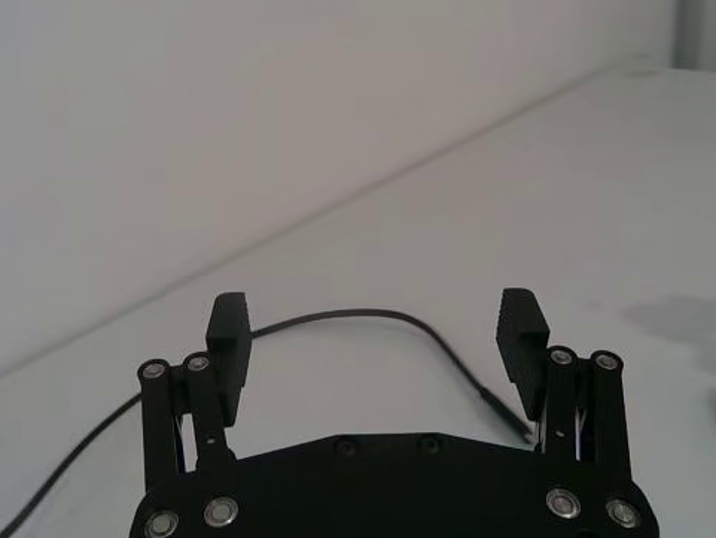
1. closer to camera: the spot at (55, 130) or the spot at (197, 139)? Reply in plain English.
Going with the spot at (55, 130).
2. Checking: how far is the spot at (51, 423) from my camera right now? Reply in plain English.
Approximately 388 mm.
3. Let me know the depth of the spot at (408, 379). Reply in plain English.
Depth: 361 mm.
4. What depth does the camera see the spot at (149, 531) at? Reply in plain English.
Its depth is about 100 mm.
